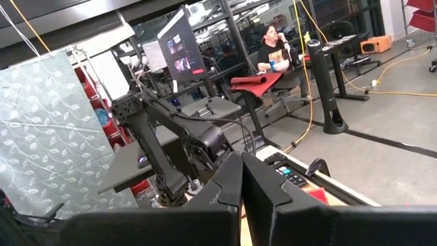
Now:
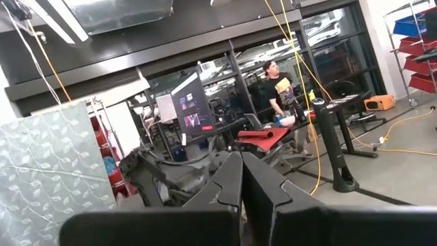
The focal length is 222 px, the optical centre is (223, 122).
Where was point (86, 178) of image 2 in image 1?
[80, 130]
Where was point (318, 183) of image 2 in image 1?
[309, 127]
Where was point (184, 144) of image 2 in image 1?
[175, 92]
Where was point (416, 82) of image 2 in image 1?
[417, 20]
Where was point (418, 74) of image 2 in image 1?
[421, 10]
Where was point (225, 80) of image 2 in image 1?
[216, 24]
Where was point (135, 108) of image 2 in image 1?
[122, 58]
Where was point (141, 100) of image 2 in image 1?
[127, 50]
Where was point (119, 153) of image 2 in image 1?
[110, 104]
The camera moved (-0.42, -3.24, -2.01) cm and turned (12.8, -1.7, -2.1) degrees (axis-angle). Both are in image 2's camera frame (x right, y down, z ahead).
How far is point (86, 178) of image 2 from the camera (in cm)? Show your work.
Same point in image 1: (80, 130)
Lens distortion: small
With the camera's turn undone = (80, 130) rotated by (-12.8, 1.7, 2.1) degrees = (84, 175)
Parallax in y = 175 - 178 = -3 px, too small to triangulate
Estimated depth ≈ 194.9 cm
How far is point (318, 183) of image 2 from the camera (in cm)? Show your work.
Same point in image 1: (309, 127)
Lens distortion: small
With the camera's turn undone = (309, 127) rotated by (-12.8, 1.7, 2.1) degrees = (318, 182)
Parallax in y = 182 - 183 = -1 px, too small to triangulate
Estimated depth ≈ 269.3 cm
